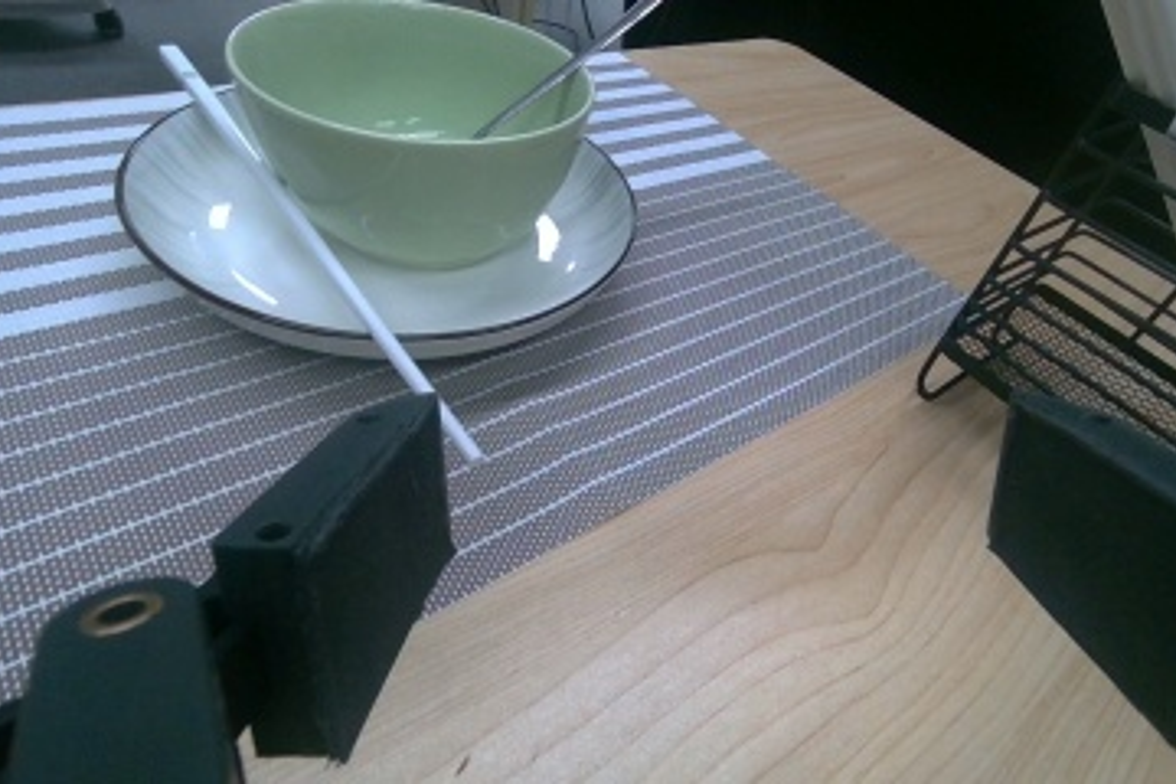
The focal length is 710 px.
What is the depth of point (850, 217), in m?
0.38
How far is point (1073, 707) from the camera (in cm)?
20.4
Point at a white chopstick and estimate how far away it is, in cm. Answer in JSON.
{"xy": [174, 57], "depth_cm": 27.9}
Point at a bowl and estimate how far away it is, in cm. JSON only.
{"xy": [370, 76], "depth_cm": 28.3}
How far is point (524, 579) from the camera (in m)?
0.20
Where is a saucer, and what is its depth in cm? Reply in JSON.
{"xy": [204, 220], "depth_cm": 25.9}
